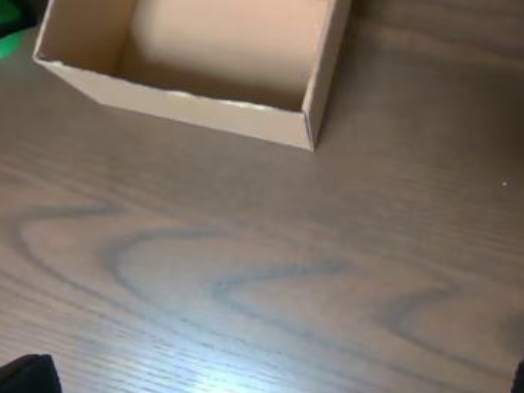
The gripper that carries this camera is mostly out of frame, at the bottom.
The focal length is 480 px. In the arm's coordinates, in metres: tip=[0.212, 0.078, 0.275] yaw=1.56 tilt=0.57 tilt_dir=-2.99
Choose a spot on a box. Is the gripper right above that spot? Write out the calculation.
Box: pixel (193, 34)
Where the gripper would land: (322, 306)
Offset right in the picture ≈ -0.111 m
Offset up in the picture ≈ 0.232 m
Picture right, in the arm's axes = (cos(yaw), sin(yaw)) = (cos(1.56), sin(1.56)) = (0.011, 1.000)
Picture up, in the arm's axes = (-sin(yaw), cos(yaw)) = (-1.000, 0.011)
Move = offset right × picture right + offset up × picture up = -0.111 × (0.011, 1.000) + 0.232 × (-1.000, 0.011) = (-0.233, -0.108) m
Goal = tip + move = (0.212, 0.078) + (-0.233, -0.108) = (-0.021, -0.030) m
Distance to move = √((-0.233)² + (-0.108)²) = 0.257 m
Lined up (within 0.02 m)? 0.257 ≥ 0.02, so no
